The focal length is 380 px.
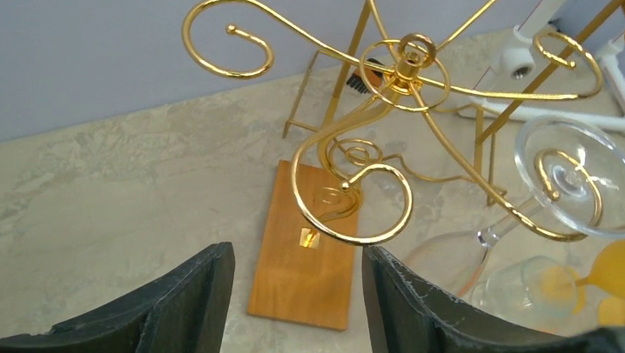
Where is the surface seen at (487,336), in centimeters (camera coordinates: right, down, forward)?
(2.9, 2.7, 6.1)

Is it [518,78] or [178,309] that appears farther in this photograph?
[518,78]

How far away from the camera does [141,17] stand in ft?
1.46

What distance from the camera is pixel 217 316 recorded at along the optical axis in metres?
0.12

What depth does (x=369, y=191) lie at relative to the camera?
55.7 centimetres

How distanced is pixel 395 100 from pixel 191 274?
0.17 metres

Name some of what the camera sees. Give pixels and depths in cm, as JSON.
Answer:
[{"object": "rack", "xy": [395, 76], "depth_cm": 22.6}]

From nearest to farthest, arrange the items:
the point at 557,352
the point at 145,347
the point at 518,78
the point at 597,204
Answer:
the point at 557,352 → the point at 145,347 → the point at 597,204 → the point at 518,78

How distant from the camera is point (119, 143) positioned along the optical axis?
52.5cm

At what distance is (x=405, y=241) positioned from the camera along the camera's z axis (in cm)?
52.9

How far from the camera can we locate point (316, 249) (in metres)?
0.48

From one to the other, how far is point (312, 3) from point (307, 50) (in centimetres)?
8.6

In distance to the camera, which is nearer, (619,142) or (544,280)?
(544,280)

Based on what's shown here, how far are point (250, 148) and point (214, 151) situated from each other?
5.1cm

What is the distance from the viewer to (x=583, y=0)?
831mm

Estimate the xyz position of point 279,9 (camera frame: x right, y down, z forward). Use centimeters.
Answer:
(-4.5, -22.9, 52.1)

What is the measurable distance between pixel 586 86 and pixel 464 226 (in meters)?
0.47

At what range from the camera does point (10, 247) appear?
437mm
